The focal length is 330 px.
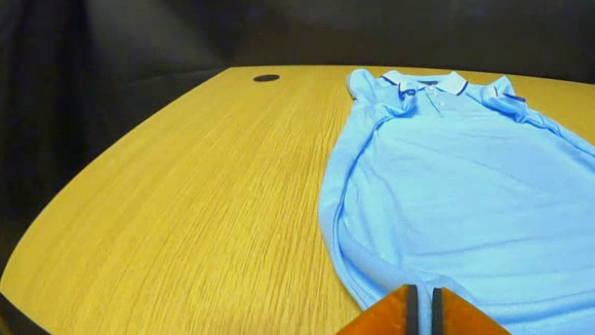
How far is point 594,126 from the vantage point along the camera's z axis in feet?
1.124

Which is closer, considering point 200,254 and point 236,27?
point 200,254

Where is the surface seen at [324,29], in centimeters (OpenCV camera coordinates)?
(3.7, -33.9, 66.6)

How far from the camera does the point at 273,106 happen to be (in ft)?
1.521

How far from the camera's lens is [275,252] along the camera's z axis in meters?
0.212

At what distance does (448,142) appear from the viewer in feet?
1.084

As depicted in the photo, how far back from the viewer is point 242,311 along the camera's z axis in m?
0.171

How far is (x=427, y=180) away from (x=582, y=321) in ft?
0.611

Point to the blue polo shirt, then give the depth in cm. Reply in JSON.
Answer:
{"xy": [492, 216], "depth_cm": 21.4}

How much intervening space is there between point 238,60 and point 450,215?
653mm

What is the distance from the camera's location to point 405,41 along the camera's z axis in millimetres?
652

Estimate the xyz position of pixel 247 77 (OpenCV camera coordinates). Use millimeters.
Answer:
(-112, -199, 645)

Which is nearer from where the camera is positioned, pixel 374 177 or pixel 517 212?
pixel 517 212

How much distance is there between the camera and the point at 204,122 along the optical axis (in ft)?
1.397

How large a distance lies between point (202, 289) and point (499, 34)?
0.783 meters

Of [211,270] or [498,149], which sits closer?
[211,270]

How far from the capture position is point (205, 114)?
45.5 cm

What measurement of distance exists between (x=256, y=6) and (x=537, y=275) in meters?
0.736

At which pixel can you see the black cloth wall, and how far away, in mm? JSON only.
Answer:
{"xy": [349, 11], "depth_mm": 635}

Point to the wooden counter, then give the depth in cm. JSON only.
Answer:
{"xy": [185, 226], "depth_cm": 23.9}
